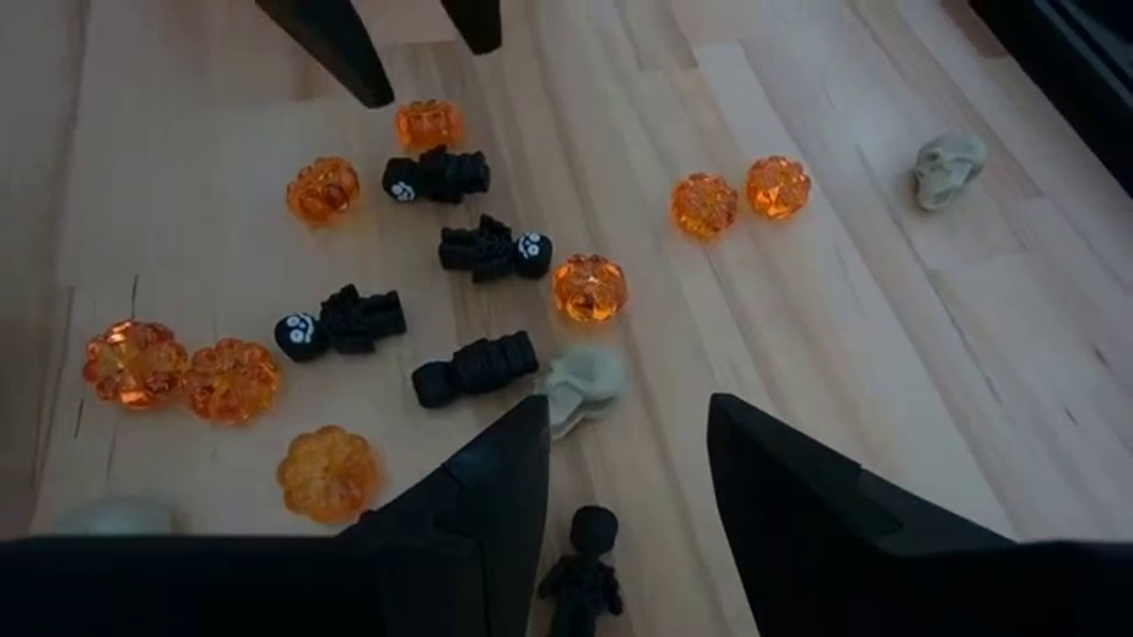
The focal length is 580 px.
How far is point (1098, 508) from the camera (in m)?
0.172
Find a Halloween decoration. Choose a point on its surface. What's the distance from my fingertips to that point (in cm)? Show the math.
Where the fingertips would meet: pixel (629, 420), depth ≈ 10.9 cm
Halloween decoration: pixel (489, 363), depth ≈ 15.9 cm
Forward = object depth − fingertip depth = 15.9 − 10.9 = 5.0 cm
Right of the fingertips ≈ -3.4 cm
Down from the fingertips ≈ -0.7 cm
Total distance = √(forward² + right² + down²) = √(5.0² + (-3.4)² + (-0.7)²) = 6.1 cm
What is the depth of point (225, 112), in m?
0.204
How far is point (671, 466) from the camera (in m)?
0.164
